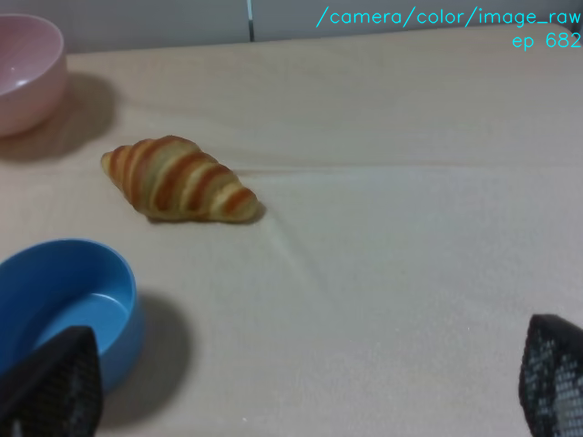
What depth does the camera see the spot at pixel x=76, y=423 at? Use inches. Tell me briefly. 3.8 in.
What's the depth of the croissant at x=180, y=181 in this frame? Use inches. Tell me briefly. About 18.4 in from the camera.
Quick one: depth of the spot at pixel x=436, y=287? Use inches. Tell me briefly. Approximately 17.4 in.
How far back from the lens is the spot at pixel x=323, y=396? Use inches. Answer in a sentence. It's about 15.2 in away.
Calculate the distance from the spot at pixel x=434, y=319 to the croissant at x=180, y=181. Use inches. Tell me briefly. Roughly 9.2 in.
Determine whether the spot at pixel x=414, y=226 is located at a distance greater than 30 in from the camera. no
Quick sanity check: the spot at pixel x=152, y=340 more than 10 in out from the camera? yes
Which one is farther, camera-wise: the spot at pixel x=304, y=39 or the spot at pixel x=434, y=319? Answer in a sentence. That would be the spot at pixel x=304, y=39.
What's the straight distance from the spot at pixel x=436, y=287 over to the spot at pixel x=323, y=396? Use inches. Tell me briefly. Close to 5.1 in.
